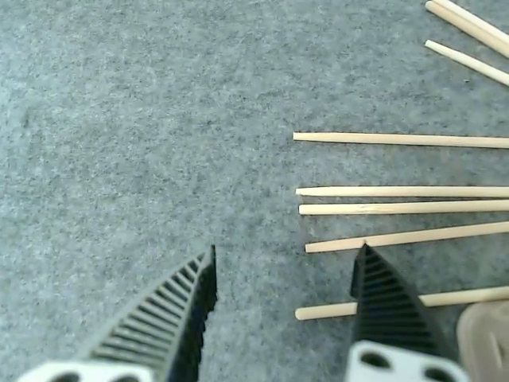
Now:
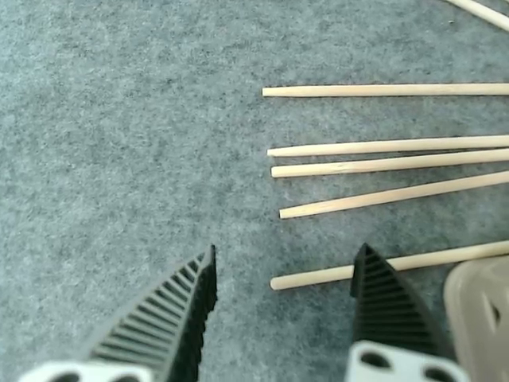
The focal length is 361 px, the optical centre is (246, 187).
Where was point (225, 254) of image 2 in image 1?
[253, 282]
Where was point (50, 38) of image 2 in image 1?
[105, 79]
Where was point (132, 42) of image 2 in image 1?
[177, 86]
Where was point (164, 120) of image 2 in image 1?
[203, 157]
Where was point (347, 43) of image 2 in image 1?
[371, 96]
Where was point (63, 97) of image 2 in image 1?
[114, 132]
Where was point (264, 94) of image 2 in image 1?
[294, 138]
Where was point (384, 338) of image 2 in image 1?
on the gripper
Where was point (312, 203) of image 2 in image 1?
[336, 240]
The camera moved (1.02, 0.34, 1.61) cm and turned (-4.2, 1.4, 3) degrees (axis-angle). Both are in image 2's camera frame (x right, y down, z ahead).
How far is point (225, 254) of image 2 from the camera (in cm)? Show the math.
Match in image 1: (253, 282)
Lens distortion: small
With the camera's turn undone = (253, 282) rotated by (4.2, -1.4, -3) degrees = (248, 254)
Shift in x = 248 − 225 = 23 px
Pixels from centre = 248 − 246 = 2 px
Depth = (focal length × move right − pixels from centre × move ahead) / shift = (361 × 1.02 − 2 × 1.61) / 23 = (368.22 − 3.22) / 23 = 365 / 23 = 15.9 cm
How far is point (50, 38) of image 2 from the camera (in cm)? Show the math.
Match in image 1: (105, 79)
Lens distortion: small
With the camera's turn undone = (105, 79) rotated by (4.2, -1.4, -3) degrees = (85, 56)
Shift in x = 85 − 50 = 35 px
Pixels from centre = 85 − 246 = -161 px
Depth = (focal length × move right − pixels from centre × move ahead) / shift = (361 × 1.02 − (-161) × 1.61) / 35 = (368.22 − (-259.21)) / 35 = 627.43 / 35 = 17.9 cm
